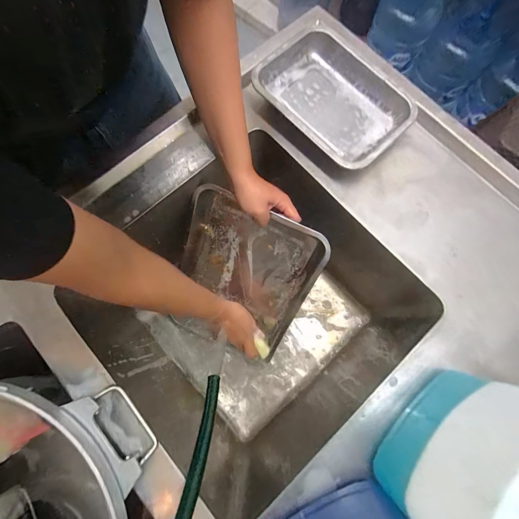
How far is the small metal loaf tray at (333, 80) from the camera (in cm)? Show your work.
Edge pixels: (280, 44), (386, 149)
Real size ~ 27.4 cm
Apparent size = sqrt((386 - 280)**2 + (149 - 44)**2) = 149 px
Focal length ~ 270 px
Depth = focal length * real size / apparent size = 270 * 27.4 / 149 = 49.7 cm
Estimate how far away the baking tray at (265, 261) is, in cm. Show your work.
Edge pixels: (192, 198), (321, 274)
Real size ~ 33.9 cm
Apparent size = sqrt((321 - 192)**2 + (274 - 198)**2) = 150 px
Depth = focal length * real size / apparent size = 270 * 33.9 / 150 = 61.0 cm
